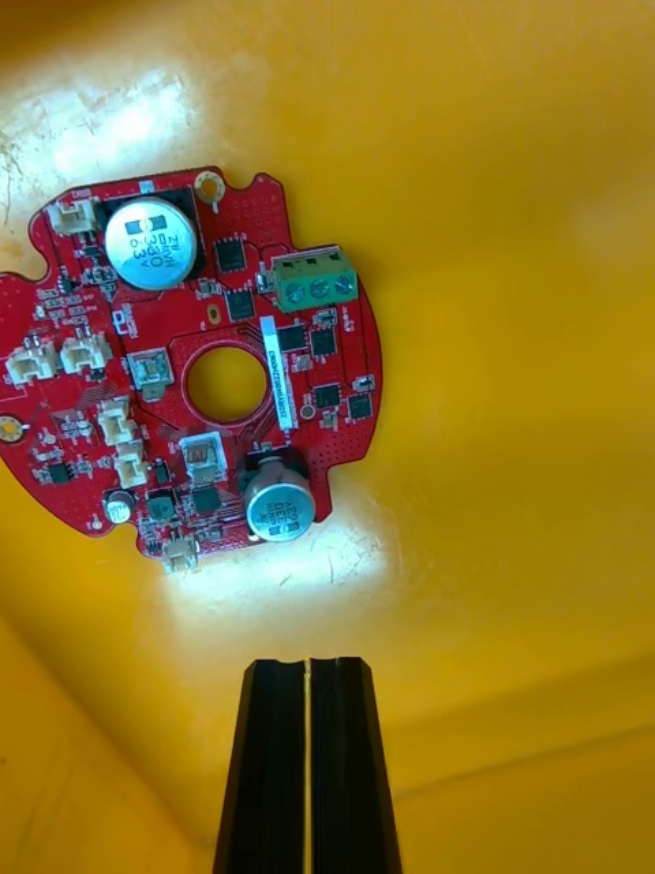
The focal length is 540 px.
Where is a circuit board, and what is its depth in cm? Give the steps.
Position in the image: (191, 396)
Edge pixels: (191, 171), (191, 566)
Span in pixels = 566 - 171 = 395 px
Actual span: about 9.8 cm
Distance = focal length * actual span / span in pixels = 540 * 9.8 / 395 = 13.4 cm
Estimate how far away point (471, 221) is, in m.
0.12
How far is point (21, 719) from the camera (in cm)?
15.9
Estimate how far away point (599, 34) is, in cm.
10.4
